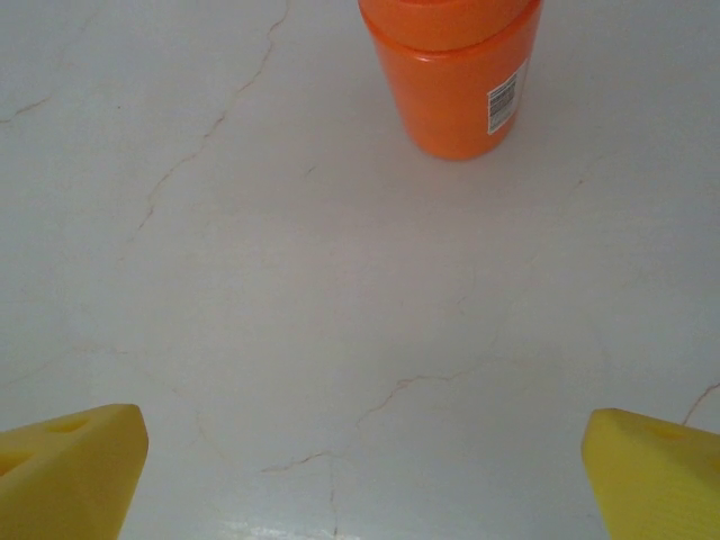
Query: Are the camera and point x=43, y=462 separated by more than 100 millimetres? Return JSON.
Result: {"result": false}
Query: Which lies at the greater depth: the upright orange bottle at pixel x=452, y=73 or point x=268, y=241? Return JSON.
Result: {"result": "point x=268, y=241"}
Query: What is the distance between the upright orange bottle at pixel x=452, y=73 and point x=268, y=241, measured point to point (mm)? Return JSON.
Result: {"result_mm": 128}
Query: Which has the lower depth value, point x=111, y=447 or point x=458, y=178? Return JSON.
Result: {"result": "point x=111, y=447"}
Query: Point x=37, y=102 — depth (mm)? Return JSON.
Result: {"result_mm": 269}
